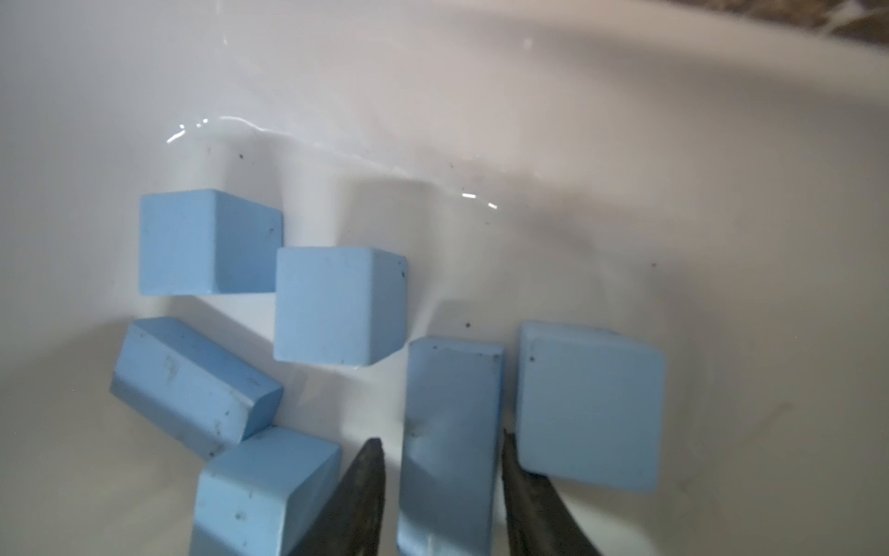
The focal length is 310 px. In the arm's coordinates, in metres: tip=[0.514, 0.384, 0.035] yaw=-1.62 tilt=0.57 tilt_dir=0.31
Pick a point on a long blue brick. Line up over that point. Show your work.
Long blue brick: at (450, 410)
Where the gripper would land: (444, 453)
Gap right in the image ≈ 0.002 m
Gap up in the image ≈ 0.013 m
Image right, in the arm's axes = (cos(yaw), sin(yaw)) = (cos(-1.62), sin(-1.62)) = (-0.049, -0.999)
Image up, in the arm's axes = (-sin(yaw), cos(yaw)) = (0.999, -0.049)
Move = gap right × image right + gap up × image up = 0.002 × (-0.049, -0.999) + 0.013 × (0.999, -0.049) = (0.013, -0.003) m
New position = tip + move = (0.514, 0.384) + (0.013, -0.003) = (0.527, 0.381) m
Distance to move = √(0.013² + (-0.003)²) = 0.013 m
Lined up before the move (within 0.02 m)? 0.013 < 0.02, so yes
